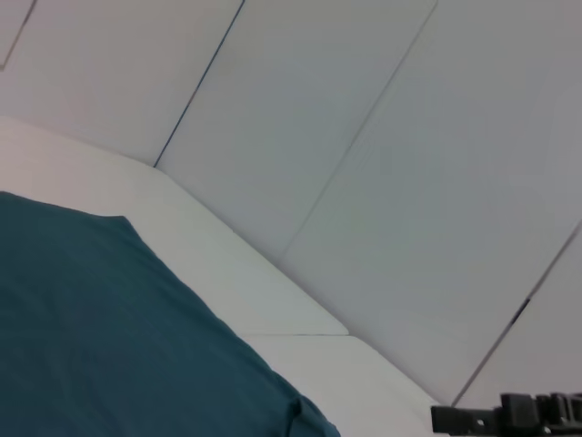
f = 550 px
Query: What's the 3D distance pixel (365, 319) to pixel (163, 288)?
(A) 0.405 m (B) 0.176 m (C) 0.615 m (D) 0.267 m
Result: A
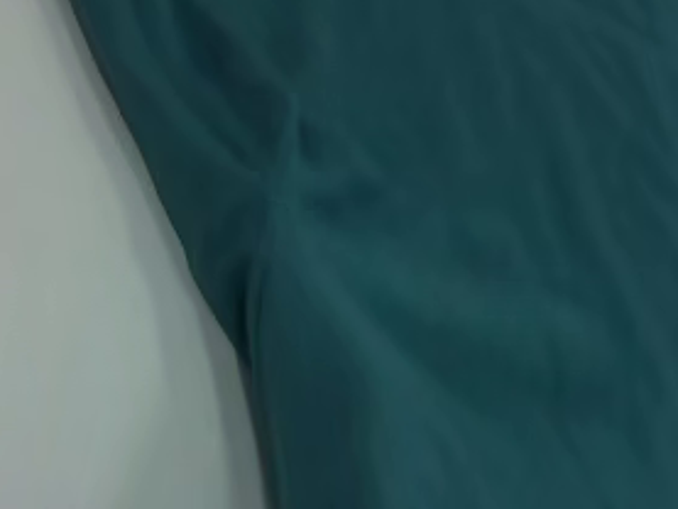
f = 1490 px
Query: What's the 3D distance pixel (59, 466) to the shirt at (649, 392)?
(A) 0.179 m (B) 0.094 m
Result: A
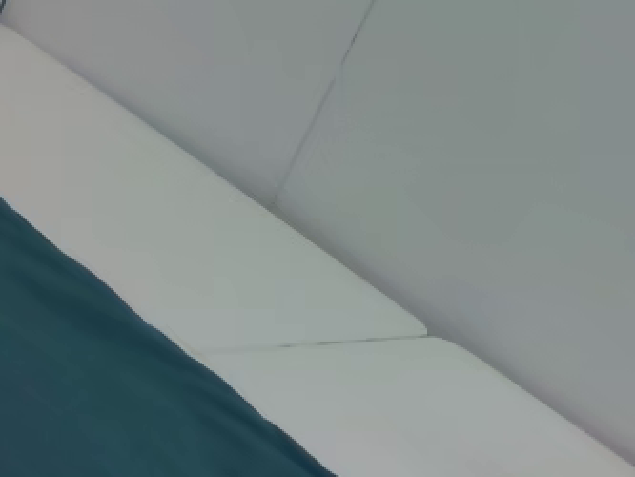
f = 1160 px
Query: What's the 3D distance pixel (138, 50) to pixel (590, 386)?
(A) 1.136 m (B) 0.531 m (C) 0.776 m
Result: B
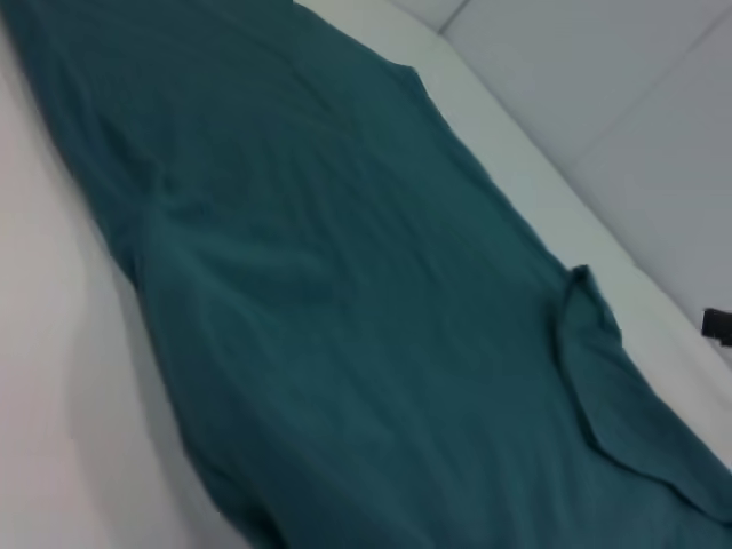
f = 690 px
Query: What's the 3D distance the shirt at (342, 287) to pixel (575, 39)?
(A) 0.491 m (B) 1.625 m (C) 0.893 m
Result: C
